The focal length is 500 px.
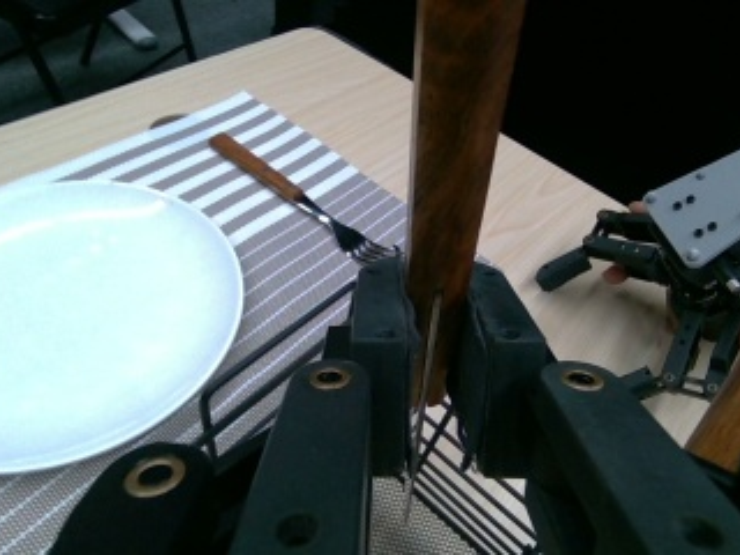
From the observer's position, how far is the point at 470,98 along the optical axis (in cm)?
6.4

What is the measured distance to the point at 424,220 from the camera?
0.079 meters

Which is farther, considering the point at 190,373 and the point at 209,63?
the point at 209,63

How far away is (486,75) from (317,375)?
1.82 inches

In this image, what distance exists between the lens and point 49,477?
0.817ft

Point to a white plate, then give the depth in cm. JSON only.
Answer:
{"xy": [45, 306], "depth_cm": 30.3}

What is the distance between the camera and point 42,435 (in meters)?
0.254

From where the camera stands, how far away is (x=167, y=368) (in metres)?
0.288

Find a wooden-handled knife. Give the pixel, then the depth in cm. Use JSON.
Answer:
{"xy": [459, 128], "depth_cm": 6.7}

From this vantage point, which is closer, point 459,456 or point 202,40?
point 459,456

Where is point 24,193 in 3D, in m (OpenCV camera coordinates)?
(-0.228, -0.056, 0.337)

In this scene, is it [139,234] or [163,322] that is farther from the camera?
[139,234]

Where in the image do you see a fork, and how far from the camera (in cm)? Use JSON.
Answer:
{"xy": [294, 200], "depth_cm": 39.1}

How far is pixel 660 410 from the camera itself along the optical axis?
0.323 meters

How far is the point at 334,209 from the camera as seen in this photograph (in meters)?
0.399

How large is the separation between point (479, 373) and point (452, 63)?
4.7cm

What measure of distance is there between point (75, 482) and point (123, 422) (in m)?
0.034

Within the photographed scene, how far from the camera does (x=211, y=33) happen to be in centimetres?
176.1

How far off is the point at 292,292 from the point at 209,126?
7.70 inches

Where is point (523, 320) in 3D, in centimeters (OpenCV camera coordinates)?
(2.5, 0.7, 8.2)
